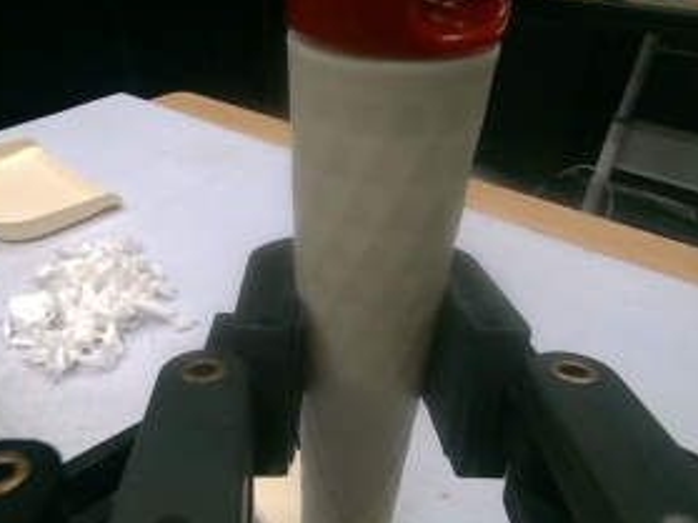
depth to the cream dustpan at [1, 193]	0.47 m
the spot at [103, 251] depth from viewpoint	0.38 m
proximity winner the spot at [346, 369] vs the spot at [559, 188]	The spot at [346, 369]
